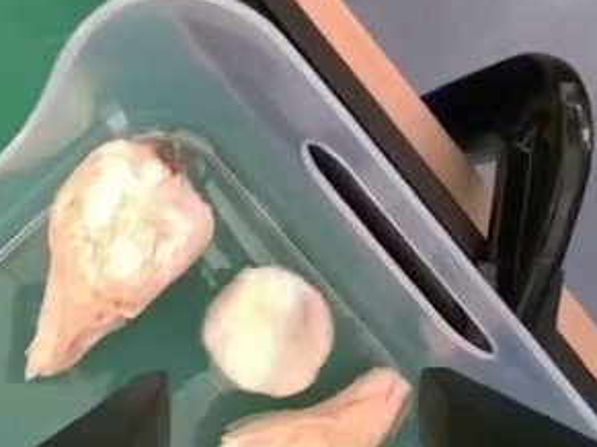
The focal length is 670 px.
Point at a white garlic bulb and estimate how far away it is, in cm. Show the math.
Pixel: (269, 333)
Edges: (226, 288), (315, 376)
Span in pixels = √((315 − 226)² + (376 − 288)²) = 125 px
True span ≈ 3.2 cm
Distance = focal length × true span / span in pixels = 670 × 3.2 / 125 = 17.2 cm
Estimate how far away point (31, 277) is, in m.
0.191
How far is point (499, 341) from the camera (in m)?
0.130
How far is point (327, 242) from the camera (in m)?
0.196
